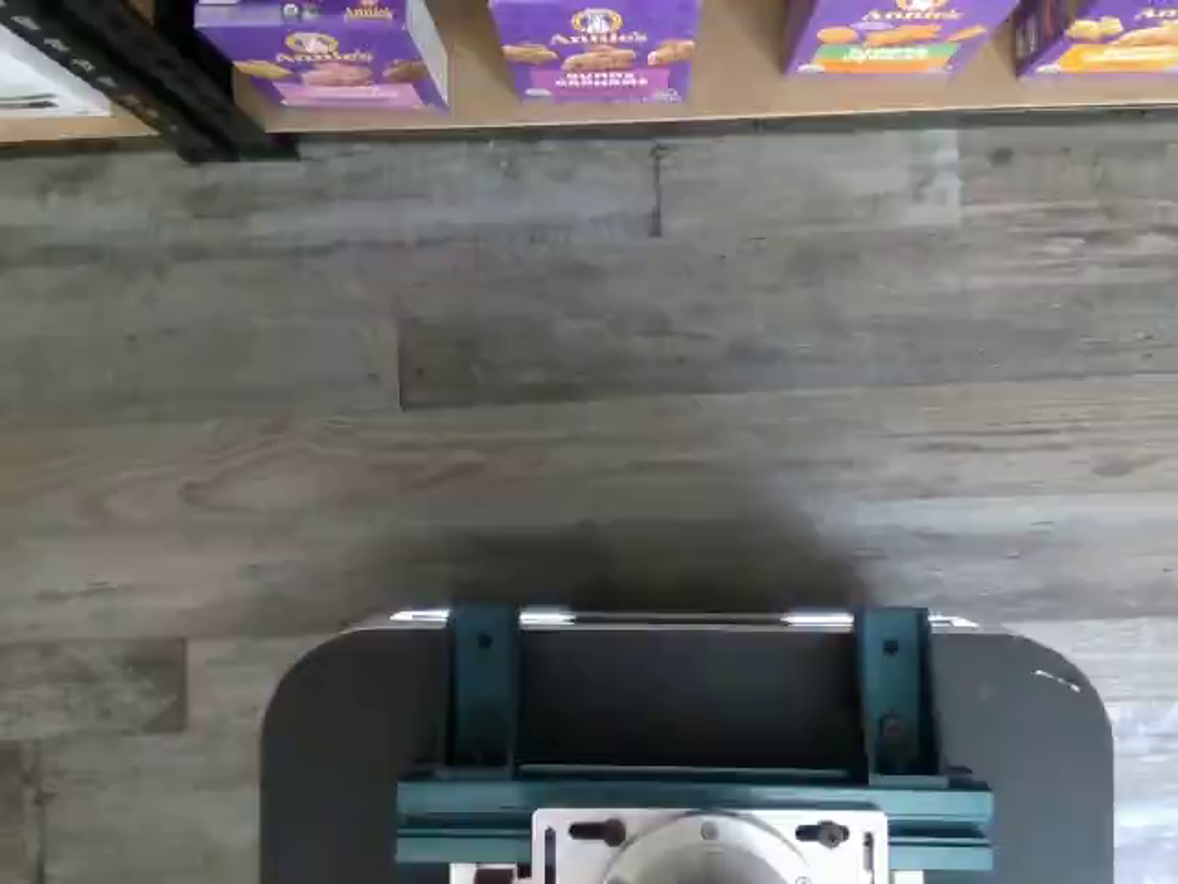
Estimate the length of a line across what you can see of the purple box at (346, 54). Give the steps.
Physical size ≈ 16.8 cm
Endpoints: (223, 54), (446, 54)
Size in pixels = 446 − 223 = 223 px
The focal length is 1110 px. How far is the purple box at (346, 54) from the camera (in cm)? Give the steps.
Depth = focal length × physical size / size in pixels = 1110 × 16.8 / 223 = 83.6 cm
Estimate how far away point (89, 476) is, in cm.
100.1
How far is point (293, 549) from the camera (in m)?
0.997
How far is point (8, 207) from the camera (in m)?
1.005
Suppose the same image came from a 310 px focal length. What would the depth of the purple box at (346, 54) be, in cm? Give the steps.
Depth = focal length × physical size / size in pixels = 310 × 16.8 / 223 = 23.4 cm
